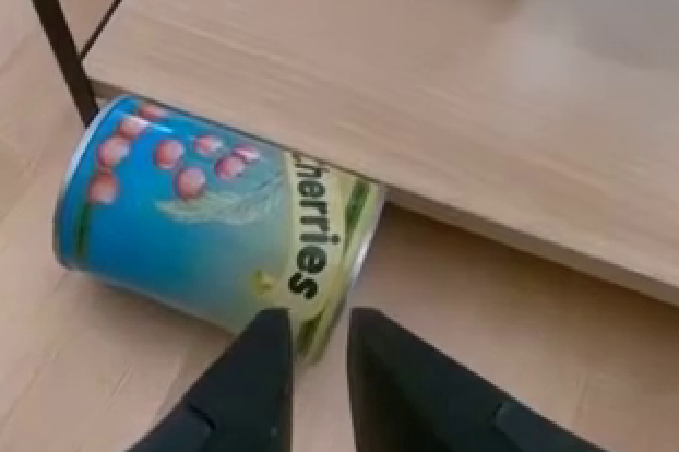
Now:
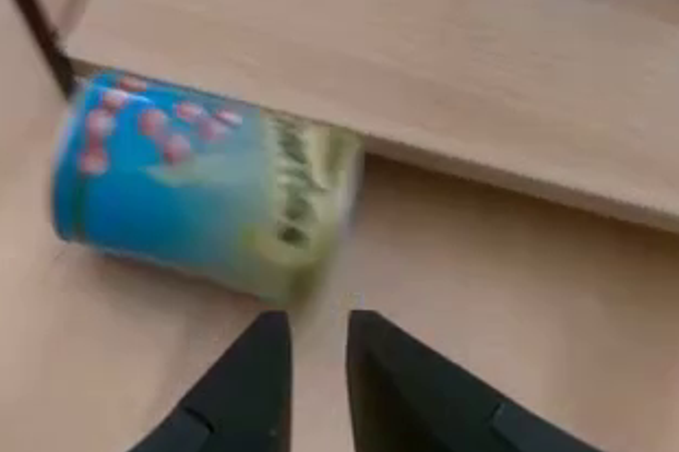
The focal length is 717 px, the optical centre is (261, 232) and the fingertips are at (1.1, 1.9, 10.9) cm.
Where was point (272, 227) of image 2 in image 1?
[281, 273]
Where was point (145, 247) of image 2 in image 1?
[147, 282]
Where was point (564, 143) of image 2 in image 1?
[595, 211]
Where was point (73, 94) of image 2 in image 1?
[90, 118]
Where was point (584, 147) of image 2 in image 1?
[616, 217]
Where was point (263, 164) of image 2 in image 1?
[278, 207]
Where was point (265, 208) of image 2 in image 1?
[275, 252]
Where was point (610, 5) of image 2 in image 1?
[651, 71]
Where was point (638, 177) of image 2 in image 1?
[671, 254]
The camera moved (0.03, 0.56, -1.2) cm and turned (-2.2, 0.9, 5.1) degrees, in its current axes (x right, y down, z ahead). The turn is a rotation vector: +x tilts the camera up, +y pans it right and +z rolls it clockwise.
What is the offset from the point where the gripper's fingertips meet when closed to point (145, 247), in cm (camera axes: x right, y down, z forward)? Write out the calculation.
Same point in image 1: (147, 282)
Lens distortion: small
Without the rotation = (147, 282) rotated by (2.2, -0.9, -5.1) degrees = (139, 265)
Shift in y = 265 - 247 = 18 px
Pixels from centre = 265 - 232 = 33 px
Depth = (focal length * move down - pixels from centre * move ahead) / shift = (717 * 0.56 - 33 * (-1.2)) / 18 = (401.52 - (-39.6)) / 18 = 441.12 / 18 = 24.5 cm
Right of the camera = (x - centre x) * depth / focal length = (145 - 261) * 24.5 / 717 = -4.0 cm
Down from the camera = (y - centre y) * depth / focal length = (247 - 232) * 24.5 / 717 = 0.5 cm
Offset = (right, down, depth) - fingertips = (-4.0, 0.5, 24.5) - (1.1, 1.9, 10.9) = (-5.1, -1.4, 13.6) cm
Would the fingertips close on that exact spot? no
